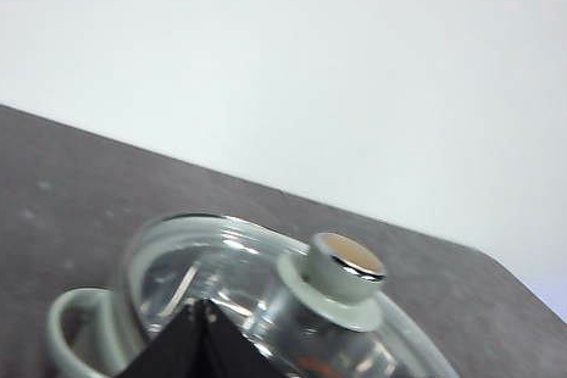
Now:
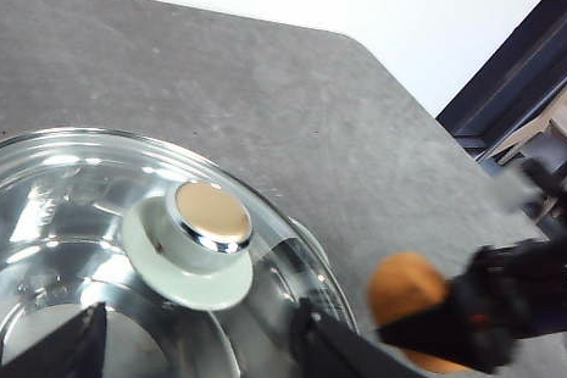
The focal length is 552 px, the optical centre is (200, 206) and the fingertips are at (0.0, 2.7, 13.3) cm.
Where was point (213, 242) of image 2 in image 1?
[354, 269]
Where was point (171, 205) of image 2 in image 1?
[320, 242]
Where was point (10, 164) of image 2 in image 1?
[189, 233]
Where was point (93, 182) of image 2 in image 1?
[246, 267]
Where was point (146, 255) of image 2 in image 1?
[297, 282]
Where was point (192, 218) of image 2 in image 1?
[337, 253]
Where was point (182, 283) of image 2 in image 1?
[324, 305]
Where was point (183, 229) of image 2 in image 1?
[330, 258]
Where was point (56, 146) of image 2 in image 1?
[222, 232]
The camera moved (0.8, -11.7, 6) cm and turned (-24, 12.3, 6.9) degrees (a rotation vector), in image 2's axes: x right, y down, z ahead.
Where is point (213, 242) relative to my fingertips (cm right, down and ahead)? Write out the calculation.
Match in image 1: (354, 269)
Lens distortion: small
Corrected for the turn = (354, 269) rotated by (24, -12.3, -6.9) degrees = (227, 21)
Shift in y = 21 - 242 = -221 px
Pixels from centre = 21 - 206 = -185 px
Depth = (focal length * move down - pixels from centre * move ahead) / shift = (552 * (-11.7) - (-185) * 6) / (-221) = (-6458.4 - (-1110)) / (-221) = -5348.4 / (-221) = 24.2 cm
Right of the camera = (x - centre x) * depth / focal length = (213 - 200) * 24.2 / 552 = 0.6 cm
Down from the camera = (y - centre y) * depth / focal length = (242 - 206) * 24.2 / 552 = 1.6 cm
Offset = (right, down, depth) - fingertips = (0.6, 1.6, 24.2) - (0.0, 2.7, 13.3) = (0.6, -1.1, 10.9) cm
Is that point where the fingertips would close? no
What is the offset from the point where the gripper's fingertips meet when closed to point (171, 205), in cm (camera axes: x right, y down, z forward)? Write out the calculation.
Match in image 1: (320, 242)
Lens distortion: small
Corrected for the turn = (320, 242) rotated by (24, -12.3, -6.9) degrees = (191, -5)
Shift in y = -5 - 205 = -210 px
Pixels from centre = -5 - 206 = -211 px
Depth = (focal length * move down - pixels from centre * move ahead) / shift = (552 * (-11.7) - (-211) * 6) / (-210) = (-6458.4 - (-1266)) / (-210) = -5192.4 / (-210) = 24.7 cm
Right of the camera = (x - centre x) * depth / focal length = (171 - 200) * 24.7 / 552 = -1.3 cm
Down from the camera = (y - centre y) * depth / focal length = (205 - 206) * 24.7 / 552 = 0.0 cm
Offset = (right, down, depth) - fingertips = (-1.3, 0.0, 24.7) - (0.0, 2.7, 13.3) = (-1.3, -2.7, 11.4) cm
Is that point where the fingertips would close? no
